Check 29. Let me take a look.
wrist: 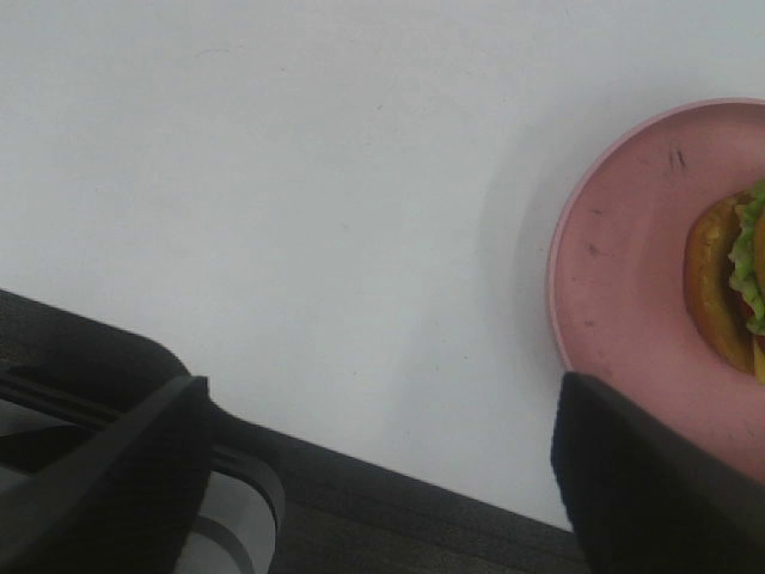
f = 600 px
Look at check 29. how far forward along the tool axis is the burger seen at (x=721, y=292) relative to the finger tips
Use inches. 6.8
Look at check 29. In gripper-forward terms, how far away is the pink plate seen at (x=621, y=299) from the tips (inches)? 7.1
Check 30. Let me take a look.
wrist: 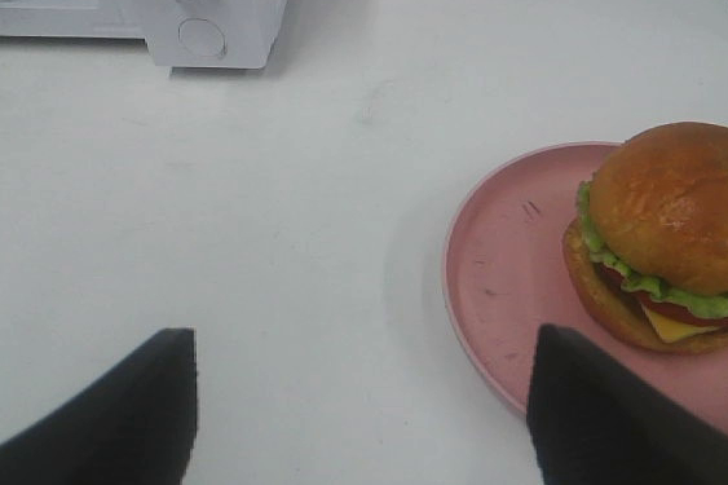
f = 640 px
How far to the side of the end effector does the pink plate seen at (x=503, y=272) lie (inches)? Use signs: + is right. +3.6
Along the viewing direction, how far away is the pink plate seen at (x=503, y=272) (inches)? 15.3
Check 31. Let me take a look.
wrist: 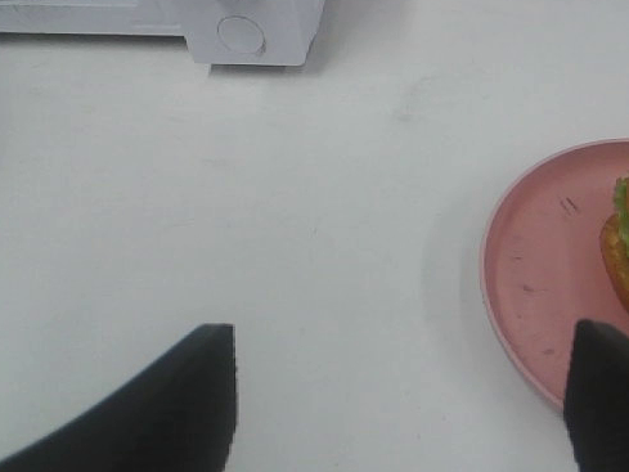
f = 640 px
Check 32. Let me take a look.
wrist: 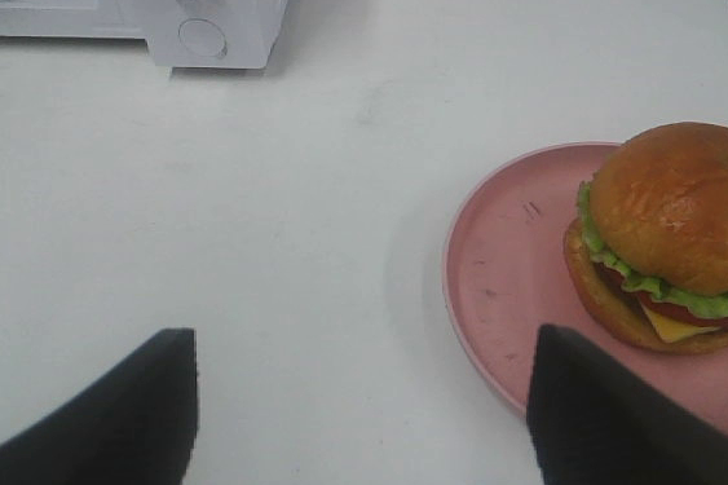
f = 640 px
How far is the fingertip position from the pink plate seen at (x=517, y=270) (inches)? 11.2
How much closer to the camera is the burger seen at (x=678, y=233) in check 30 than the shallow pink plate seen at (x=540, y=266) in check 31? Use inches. 4.0
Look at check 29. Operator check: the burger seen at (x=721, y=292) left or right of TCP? right
